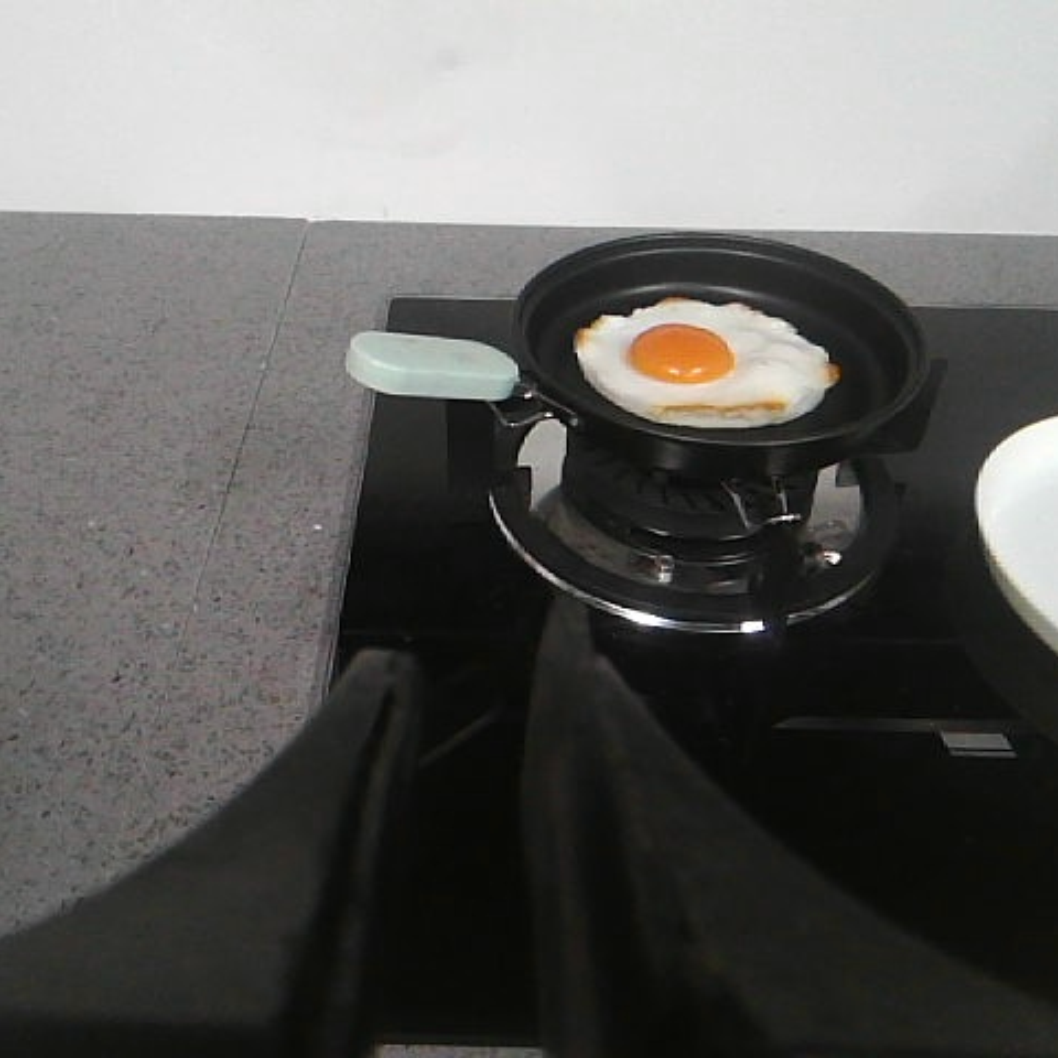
**Depth to the pale green handle, please. I need it in m.**
0.363

**Looking at this picture, how long is the pale green handle? I need it in m.**
0.061

**Say the depth of the pan at x=834, y=303. I need it in m.**
0.467

**Camera distance of the egg? I need it in m.**
0.435

